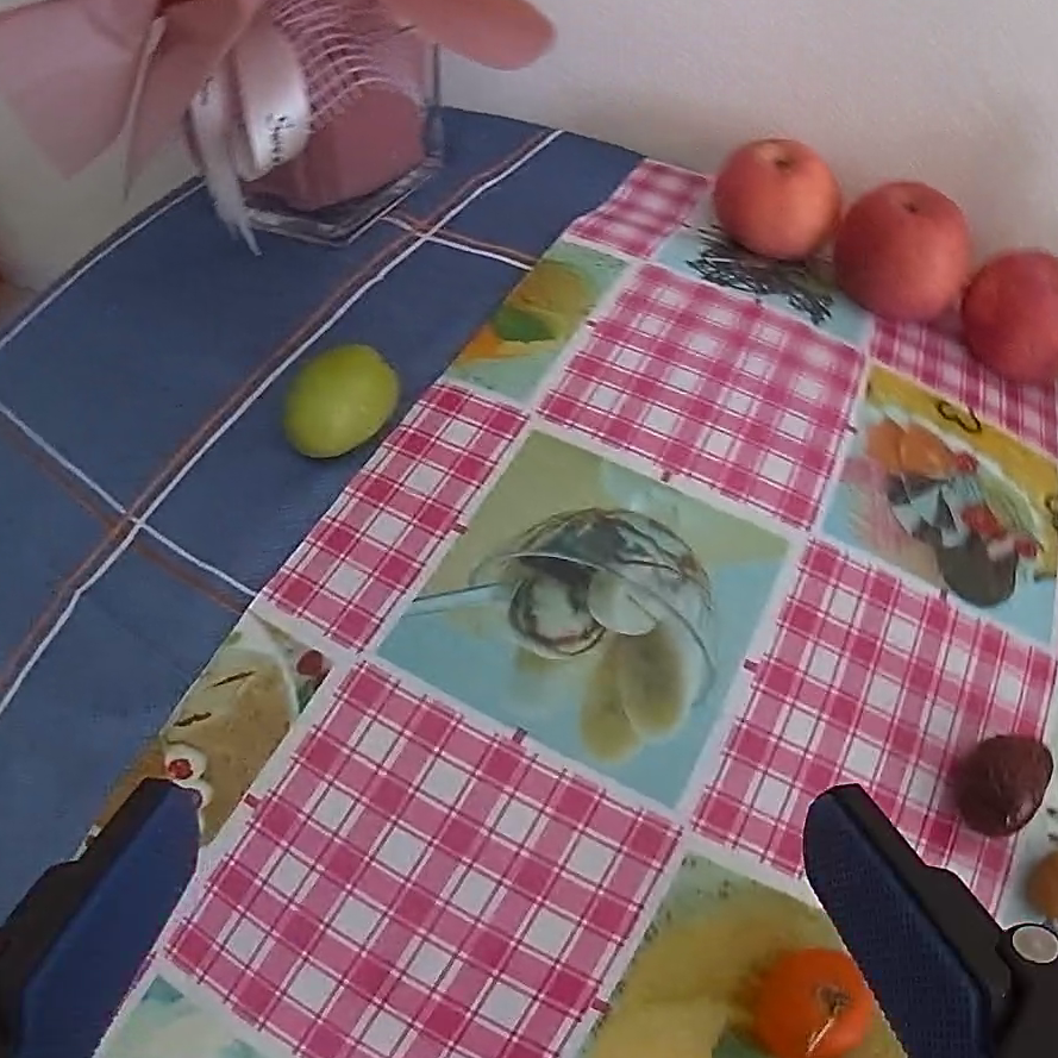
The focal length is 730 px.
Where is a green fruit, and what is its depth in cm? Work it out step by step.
Location: (346, 389)
Edges: (286, 435), (388, 367)
Size in pixels = √((388 - 286)² + (435 - 367)²) = 123 px
True size ≈ 4.9 cm
Distance from the camera = focal length · true size / size in pixels = 730 · 4.9 / 123 = 29.1 cm
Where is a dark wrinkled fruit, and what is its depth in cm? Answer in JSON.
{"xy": [1001, 782], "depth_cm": 18.9}
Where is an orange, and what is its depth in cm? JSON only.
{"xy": [815, 1008], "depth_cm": 15.9}
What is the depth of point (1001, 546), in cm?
25.8
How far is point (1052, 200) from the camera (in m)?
0.291
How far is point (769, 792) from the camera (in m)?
0.219
